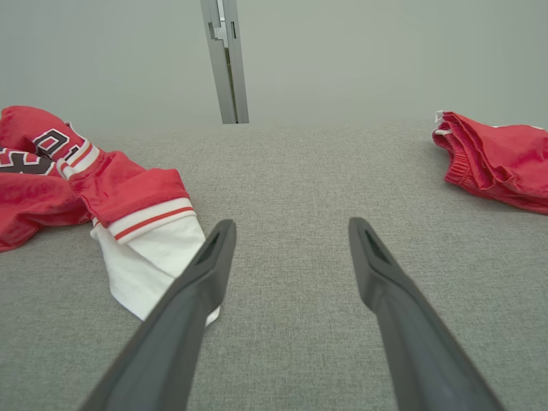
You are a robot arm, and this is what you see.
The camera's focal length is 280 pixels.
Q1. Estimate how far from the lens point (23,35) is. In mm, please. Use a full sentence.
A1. Seen from the camera, point (23,35) lies at a depth of 702 mm.

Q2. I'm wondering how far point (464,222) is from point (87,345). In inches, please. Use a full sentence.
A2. The 3D distance between point (87,345) and point (464,222) comes to 12.4 in.

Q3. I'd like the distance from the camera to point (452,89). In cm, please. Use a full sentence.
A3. In this image, the depth of point (452,89) is roughly 72.0 cm.

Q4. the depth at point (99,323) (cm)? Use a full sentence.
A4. The depth of point (99,323) is 19.7 cm.

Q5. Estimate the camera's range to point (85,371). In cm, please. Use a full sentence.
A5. Point (85,371) sits 17.7 cm from the camera.

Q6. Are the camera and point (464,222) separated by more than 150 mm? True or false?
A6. True.

